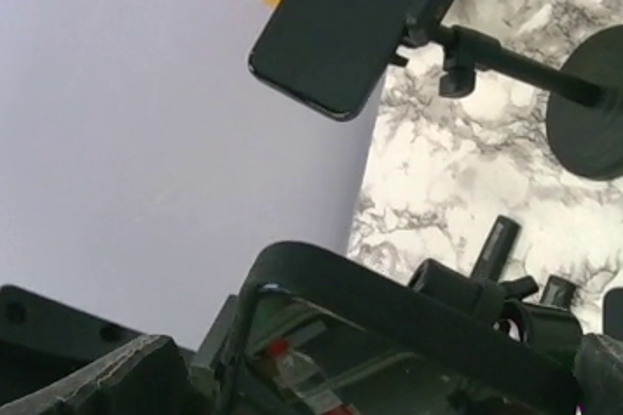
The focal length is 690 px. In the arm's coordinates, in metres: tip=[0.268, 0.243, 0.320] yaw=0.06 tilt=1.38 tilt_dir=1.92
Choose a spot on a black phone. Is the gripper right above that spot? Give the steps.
Black phone: pixel (323, 49)
Spot straight below the gripper: (374, 352)
Gap right in the picture ≈ -0.143 m
Gap up in the picture ≈ 0.197 m
Picture right, in the arm's axes = (cos(yaw), sin(yaw)) = (cos(0.06), sin(0.06)) = (0.998, 0.060)
Picture up, in the arm's axes = (-sin(yaw), cos(yaw)) = (-0.060, 0.998)
Move = gap right × picture right + gap up × picture up = -0.143 × (0.998, 0.060) + 0.197 × (-0.060, 0.998) = (-0.155, 0.188) m
Goal = tip + move = (0.268, 0.243) + (-0.155, 0.188) = (0.113, 0.431) m
Length of the move = √((-0.155)² + 0.188²) = 0.244 m
Lined up (within 0.02 m)? 0.244 ≥ 0.02, so no
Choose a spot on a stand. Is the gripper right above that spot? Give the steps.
Stand: pixel (615, 91)
Spot straight below the gripper: (374, 352)
Gap right in the picture ≈ -0.126 m, ignoring height (the point only appears right of the landing spot because of the viewpoint)
Gap up in the picture ≈ 0.241 m
Picture right, in the arm's axes = (cos(yaw), sin(yaw)) = (cos(0.06), sin(0.06)) = (0.998, 0.060)
Picture up, in the arm's axes = (-sin(yaw), cos(yaw)) = (-0.060, 0.998)
Move = gap right × picture right + gap up × picture up = -0.126 × (0.998, 0.060) + 0.241 × (-0.060, 0.998) = (-0.140, 0.233) m
Goal = tip + move = (0.268, 0.243) + (-0.140, 0.233) = (0.128, 0.476) m
Length of the move = √((-0.140)² + 0.233²) = 0.272 m
Lined up (within 0.02 m)? 0.272 ≥ 0.02, so no
